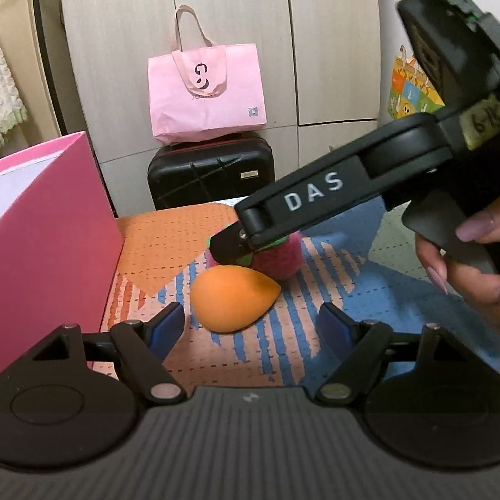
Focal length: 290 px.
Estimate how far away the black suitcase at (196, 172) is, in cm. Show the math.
Real size ≈ 34.6 cm
Edges: (148, 180), (273, 160)
Size in pixels = √((273 − 148)² + (180 − 160)²) = 127 px
Depth = focal length × real size ÷ size in pixels = 290 × 34.6 ÷ 127 = 79.0 cm
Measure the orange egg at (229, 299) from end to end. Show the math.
Real size ≈ 5.2 cm
Edges: (190, 299), (275, 299)
Size in pixels = 275 − 190 = 85 px
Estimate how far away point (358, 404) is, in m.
0.056
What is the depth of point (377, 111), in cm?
96.5
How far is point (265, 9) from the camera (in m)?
0.683
